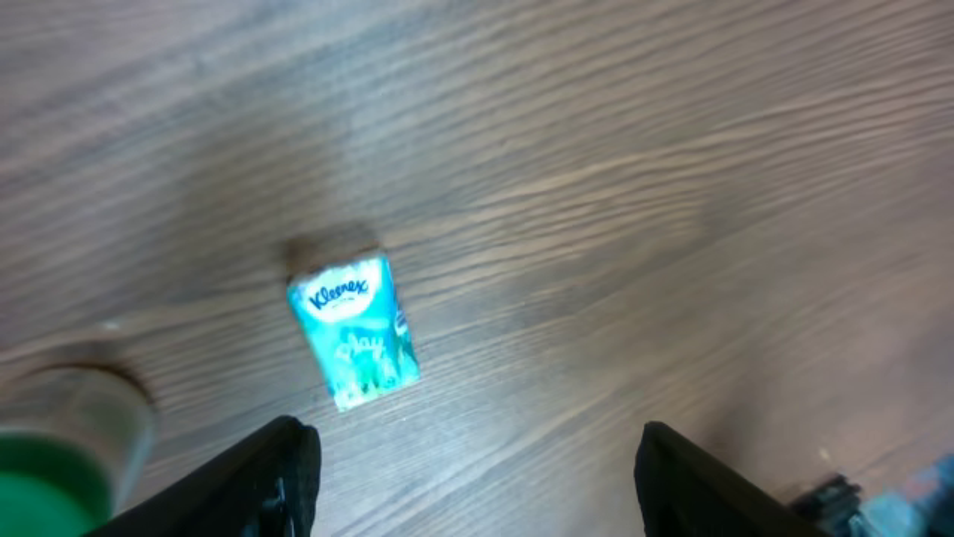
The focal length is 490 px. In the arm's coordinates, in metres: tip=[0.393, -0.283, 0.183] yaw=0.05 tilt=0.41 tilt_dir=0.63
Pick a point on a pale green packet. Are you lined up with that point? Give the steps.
Pale green packet: pixel (343, 299)
Where the gripper would land: (367, 264)
Error right in the picture ≈ -0.013 m
Error up in the picture ≈ -0.016 m
Picture right, in the arm's axes = (cos(yaw), sin(yaw)) = (cos(0.05), sin(0.05)) = (0.999, 0.050)
Picture up, in the arm's axes = (-sin(yaw), cos(yaw)) = (-0.050, 0.999)
Move = error right · picture right + error up · picture up = -0.013 · (0.999, 0.050) + (-0.016) · (-0.050, 0.999) = (-0.012, -0.017) m
Goal = tip + move = (0.393, -0.283) + (-0.012, -0.017) = (0.381, -0.300) m
Distance to move = √((-0.012)² + (-0.017)²) = 0.021 m
Lined up (within 0.02 m)? 0.021 ≥ 0.02, so no
